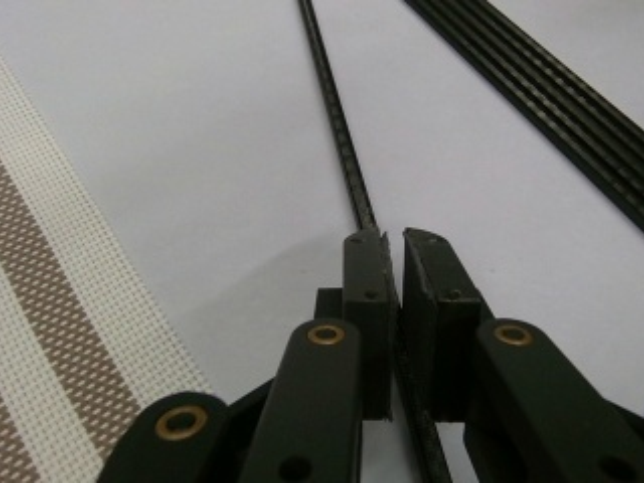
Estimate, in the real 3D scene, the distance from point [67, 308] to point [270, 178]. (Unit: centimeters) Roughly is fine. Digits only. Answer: 6
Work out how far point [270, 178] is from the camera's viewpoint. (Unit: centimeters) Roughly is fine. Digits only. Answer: 13
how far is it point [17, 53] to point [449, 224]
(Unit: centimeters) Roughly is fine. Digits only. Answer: 14
